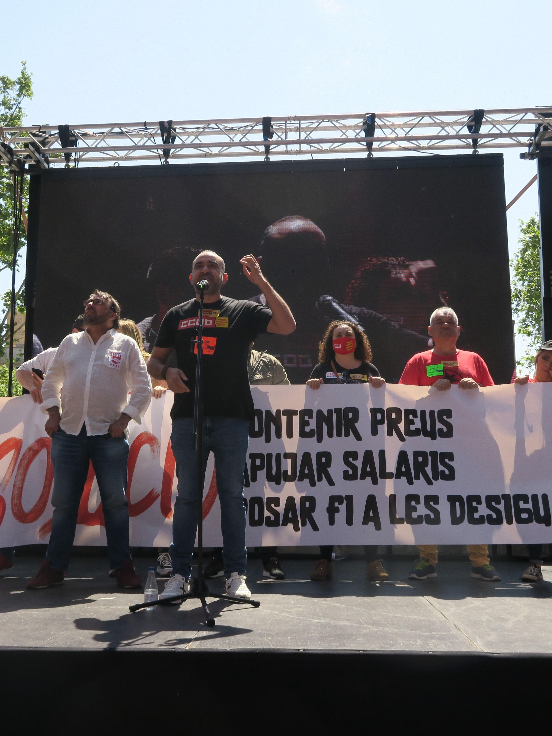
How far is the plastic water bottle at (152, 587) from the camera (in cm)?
304.7
